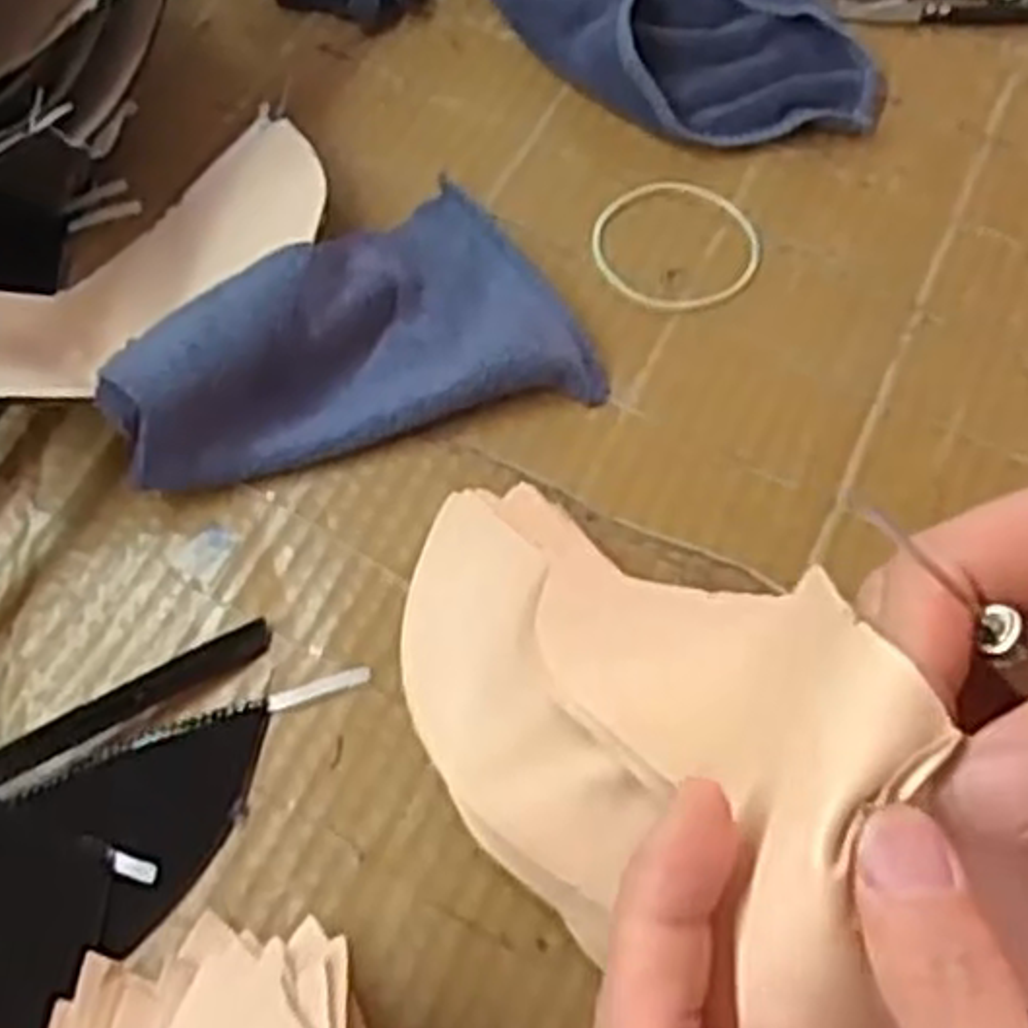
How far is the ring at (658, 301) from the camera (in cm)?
45.0
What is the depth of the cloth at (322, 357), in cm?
41.3
